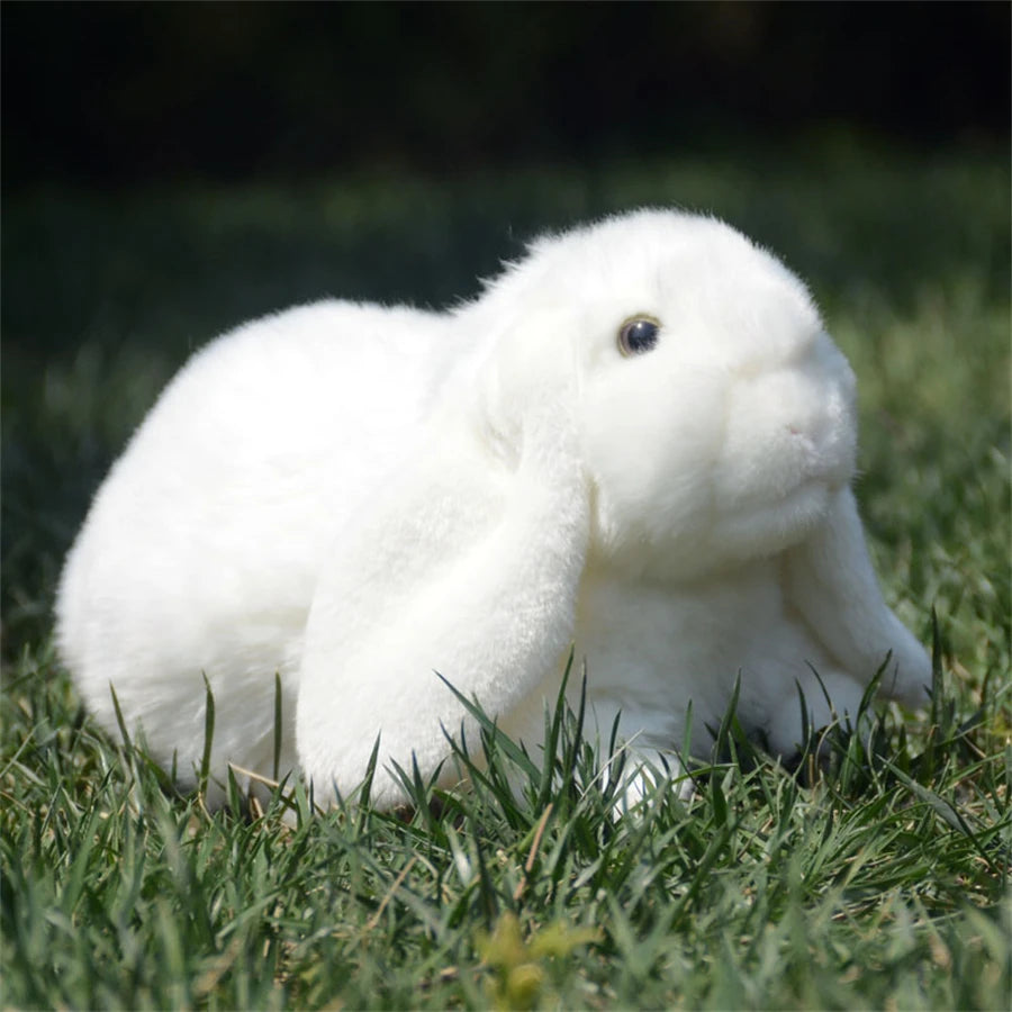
**Question:** Give me the range from the camera to the point at 471,707. Don't use digits.
**Answer:** twenty-six inches

**Question:** Estimate depth: the white plush bunny. Don't use digits.
**Answer:** twenty-seven inches

**Question:** What is the distance between the camera and the point at 440,854? Don't use digits.
**Answer:** twenty-seven inches

**Question:** Estimate the camera's range to the point at 648,480. Don't use digits.
**Answer:** twenty-six inches

